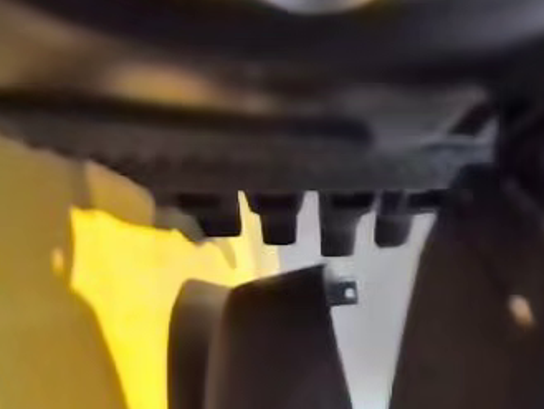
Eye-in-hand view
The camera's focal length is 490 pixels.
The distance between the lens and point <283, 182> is 8.2 cm.
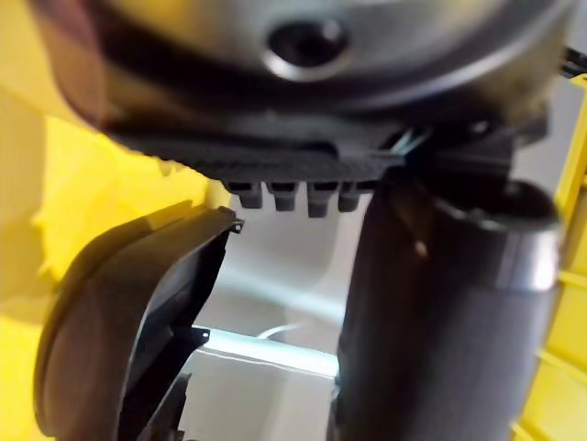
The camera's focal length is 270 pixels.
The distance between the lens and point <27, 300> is 9.8 cm.
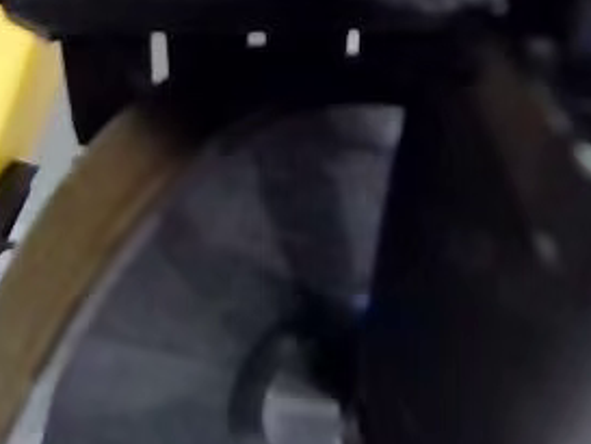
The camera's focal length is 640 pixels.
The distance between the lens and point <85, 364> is 8.6 cm.
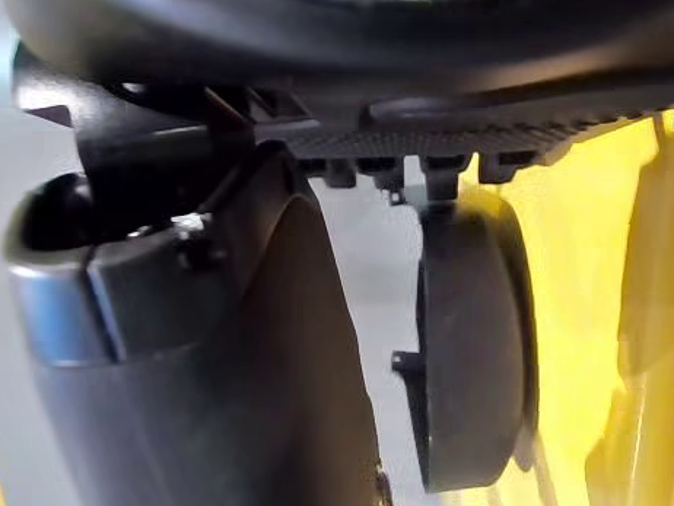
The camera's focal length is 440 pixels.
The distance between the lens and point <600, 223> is 10.8 cm.
